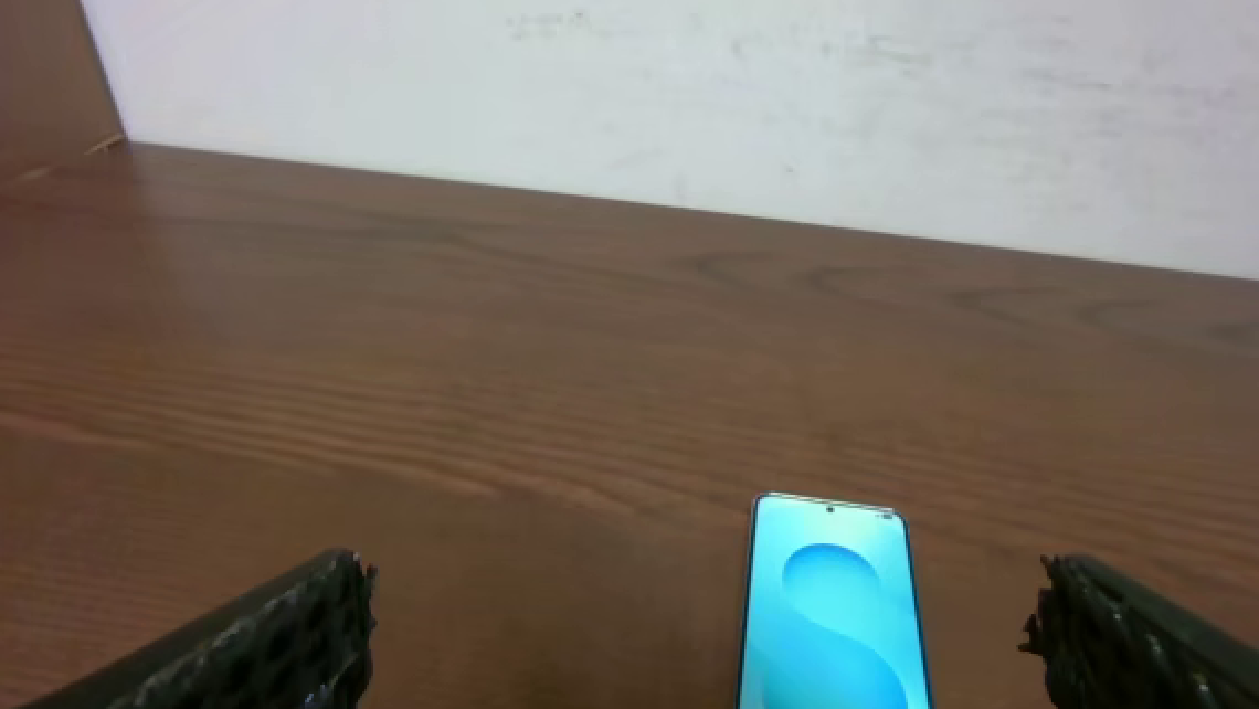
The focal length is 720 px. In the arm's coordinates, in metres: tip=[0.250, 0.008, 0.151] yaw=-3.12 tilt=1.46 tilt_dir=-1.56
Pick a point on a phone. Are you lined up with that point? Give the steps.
Phone: pixel (833, 681)
Where the gripper would land if lowered vertically: below the picture
Error right in the picture: about 0.064 m
Error up in the picture: about 0.088 m
Picture right, in the arm's axes = (cos(yaw), sin(yaw)) = (cos(-3.12), sin(-3.12)) = (-1.000, -0.022)
Picture up, in the arm's axes = (-sin(yaw), cos(yaw)) = (0.022, -1.000)
Move = error right * picture right + error up * picture up = 0.064 * (-1.000, -0.022) + 0.088 * (0.022, -1.000) = (-0.062, -0.089) m
Target = tip + move = (0.250, 0.008) + (-0.062, -0.089) = (0.188, -0.081) m
Distance to move = sqrt((-0.062)^2 + (-0.089)^2) = 0.108 m
Lined up (within 0.02 m)? 0.108 >= 0.02, so no
